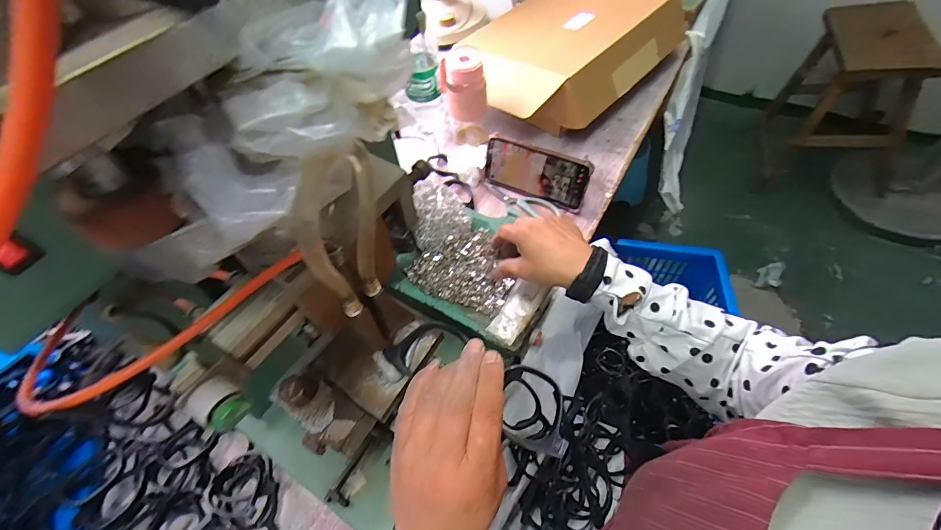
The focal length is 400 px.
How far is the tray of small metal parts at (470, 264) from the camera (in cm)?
48.7
